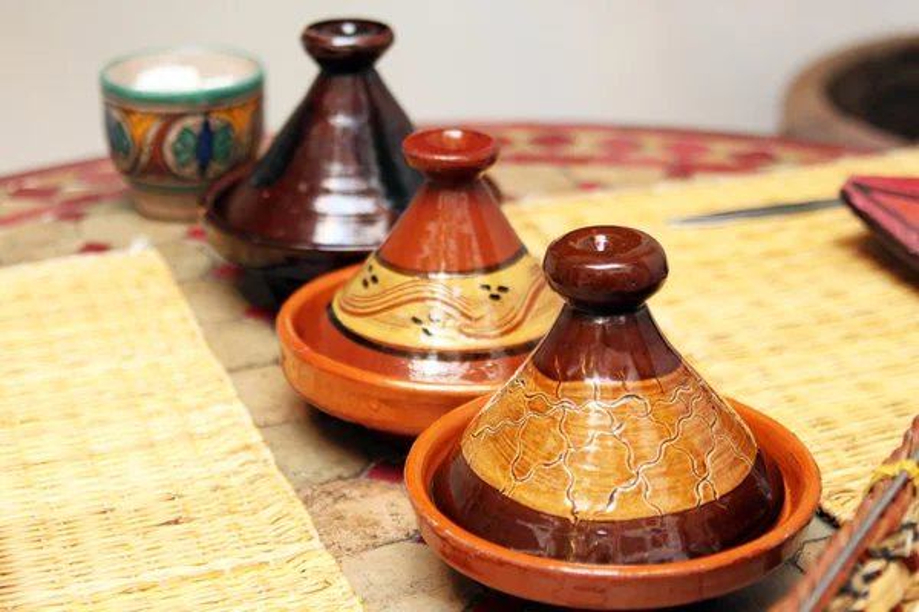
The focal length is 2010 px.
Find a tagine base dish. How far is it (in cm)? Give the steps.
Pixel: (354, 381)
Edge pixels: (277, 320), (434, 421)
Size in pixels = sqrt((434 - 277)^2 + (421 - 320)^2) = 187 px
Physical size: about 7.9 cm
Depth = focal length * physical size / size in pixels = 2010 * 7.9 / 187 = 84.9 cm
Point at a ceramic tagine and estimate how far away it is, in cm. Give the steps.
Pixel: (421, 302)
Edge pixels: (339, 415), (495, 143)
Size in pixels = sqrt((495 - 339)^2 + (415 - 143)^2) = 314 px
Physical size: about 13.8 cm
Depth = focal length * physical size / size in pixels = 2010 * 13.8 / 314 = 88.3 cm
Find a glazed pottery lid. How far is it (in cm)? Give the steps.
Pixel: (607, 429)
Edge pixels: (579, 230), (625, 560)
Size in pixels = sqrt((625 - 579)^2 + (560 - 230)^2) = 333 px
Physical size: about 12.4 cm
Depth = focal length * physical size / size in pixels = 2010 * 12.4 / 333 = 74.8 cm
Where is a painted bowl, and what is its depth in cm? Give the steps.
Pixel: (181, 123)
Edge pixels: (135, 205), (224, 51)
Size in pixels = sqrt((224 - 135)^2 + (205 - 51)^2) = 178 px
Physical size: about 10.4 cm
Depth = focal length * physical size / size in pixels = 2010 * 10.4 / 178 = 117.4 cm
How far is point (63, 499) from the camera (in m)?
0.856
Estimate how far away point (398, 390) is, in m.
0.839
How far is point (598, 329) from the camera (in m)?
0.751
